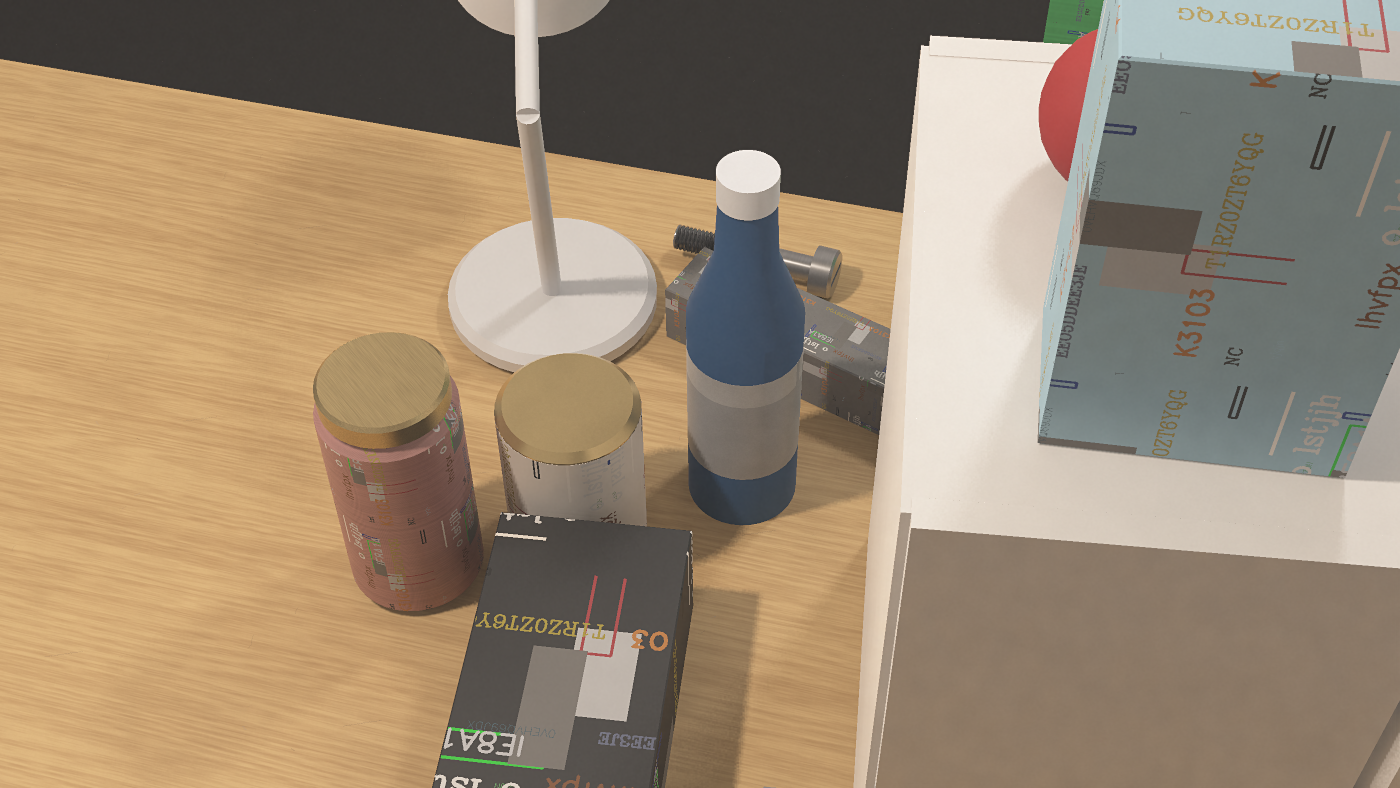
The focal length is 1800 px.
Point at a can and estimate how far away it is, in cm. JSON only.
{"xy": [572, 440], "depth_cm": 88.6}
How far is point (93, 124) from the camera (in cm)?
121.5
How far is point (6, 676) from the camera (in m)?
0.927
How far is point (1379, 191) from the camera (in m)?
0.493
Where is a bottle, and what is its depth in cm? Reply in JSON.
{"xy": [744, 354], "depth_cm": 88.5}
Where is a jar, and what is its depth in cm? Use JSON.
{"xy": [399, 470], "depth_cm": 85.9}
